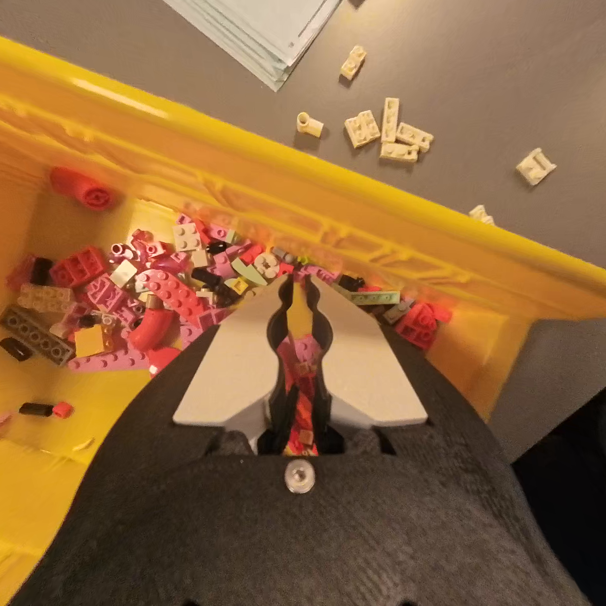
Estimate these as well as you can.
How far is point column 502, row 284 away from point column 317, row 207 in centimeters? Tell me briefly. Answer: About 6.7 centimeters.
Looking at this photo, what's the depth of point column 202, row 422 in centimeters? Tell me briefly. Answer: It's 6.4 centimeters away.
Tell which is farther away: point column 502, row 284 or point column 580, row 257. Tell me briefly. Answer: Point column 580, row 257 is farther.
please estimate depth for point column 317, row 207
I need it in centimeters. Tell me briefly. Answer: 7.8 centimeters, roughly.
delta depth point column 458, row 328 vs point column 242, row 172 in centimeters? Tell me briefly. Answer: Point column 458, row 328 is 7.3 centimeters farther back.
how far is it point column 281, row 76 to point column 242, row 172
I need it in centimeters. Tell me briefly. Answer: They're about 12.9 centimeters apart.
